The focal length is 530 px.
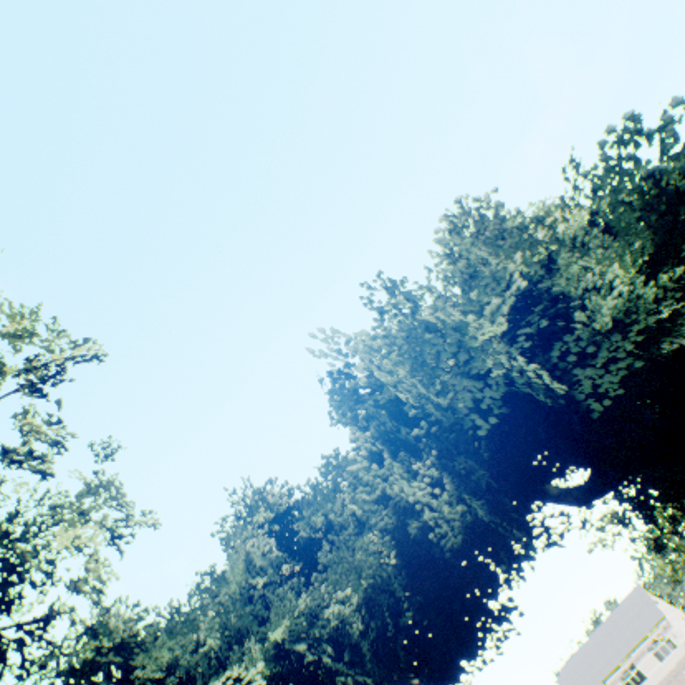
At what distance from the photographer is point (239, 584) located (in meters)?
33.5

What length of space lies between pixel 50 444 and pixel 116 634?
2017cm

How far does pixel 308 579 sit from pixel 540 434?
70.4ft

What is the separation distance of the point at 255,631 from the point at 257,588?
140 inches

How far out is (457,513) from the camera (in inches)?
863

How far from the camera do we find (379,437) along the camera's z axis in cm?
2595

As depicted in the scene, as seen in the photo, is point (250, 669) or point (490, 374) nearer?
point (490, 374)

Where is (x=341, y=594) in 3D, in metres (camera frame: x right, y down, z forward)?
(-0.13, 17.52, 35.58)

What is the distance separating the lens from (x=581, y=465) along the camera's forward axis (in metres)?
23.2

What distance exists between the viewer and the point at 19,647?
39.6 ft

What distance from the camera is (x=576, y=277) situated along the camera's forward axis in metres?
21.7

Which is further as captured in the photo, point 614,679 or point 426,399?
point 614,679

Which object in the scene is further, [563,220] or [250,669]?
[250,669]

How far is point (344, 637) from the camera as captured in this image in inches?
1452

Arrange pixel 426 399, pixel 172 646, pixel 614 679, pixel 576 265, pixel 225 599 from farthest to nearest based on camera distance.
pixel 614 679 > pixel 225 599 > pixel 172 646 > pixel 576 265 > pixel 426 399

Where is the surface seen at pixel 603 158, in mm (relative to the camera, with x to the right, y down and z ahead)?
(10579, -7458, 23402)

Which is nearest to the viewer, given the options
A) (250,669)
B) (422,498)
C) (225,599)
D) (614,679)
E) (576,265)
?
(576,265)

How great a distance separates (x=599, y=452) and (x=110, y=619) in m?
30.3

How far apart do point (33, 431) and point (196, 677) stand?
23461 mm

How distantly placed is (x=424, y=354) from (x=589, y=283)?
7190mm

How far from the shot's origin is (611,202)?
23.7 meters

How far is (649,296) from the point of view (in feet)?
61.2

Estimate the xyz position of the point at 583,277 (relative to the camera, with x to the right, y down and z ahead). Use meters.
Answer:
(8.85, -2.33, 20.81)
